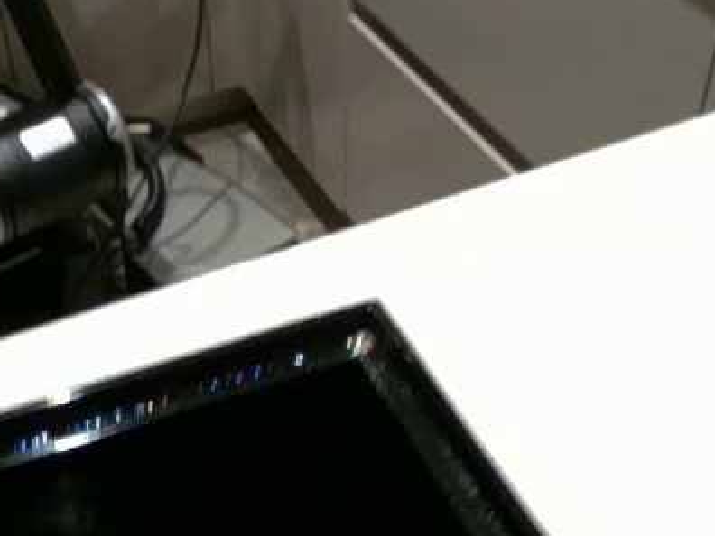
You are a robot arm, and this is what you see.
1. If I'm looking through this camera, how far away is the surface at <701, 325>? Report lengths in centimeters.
46 cm
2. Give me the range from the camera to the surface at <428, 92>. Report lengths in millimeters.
1325 mm
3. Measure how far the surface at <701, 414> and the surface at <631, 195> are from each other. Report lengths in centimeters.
12 cm
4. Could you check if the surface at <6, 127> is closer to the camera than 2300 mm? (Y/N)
Y
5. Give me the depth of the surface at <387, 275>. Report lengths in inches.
19 in
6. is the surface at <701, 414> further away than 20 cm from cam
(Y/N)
Y
